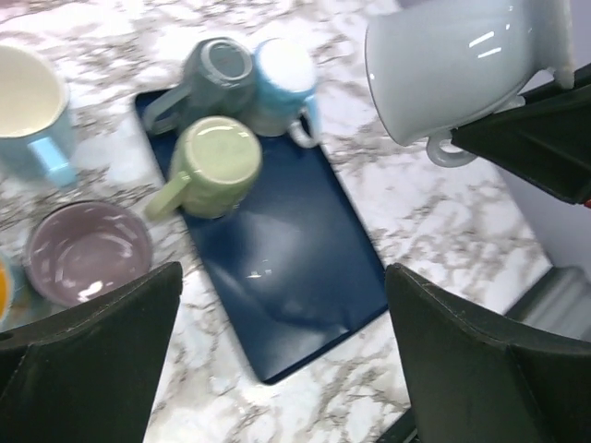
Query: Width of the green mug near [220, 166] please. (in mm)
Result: 79
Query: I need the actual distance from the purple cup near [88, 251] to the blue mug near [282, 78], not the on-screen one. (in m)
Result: 0.267
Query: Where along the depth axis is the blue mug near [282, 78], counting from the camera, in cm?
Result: 40.4
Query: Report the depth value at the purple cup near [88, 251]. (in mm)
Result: 329
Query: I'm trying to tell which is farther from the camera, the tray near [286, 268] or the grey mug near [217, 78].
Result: tray
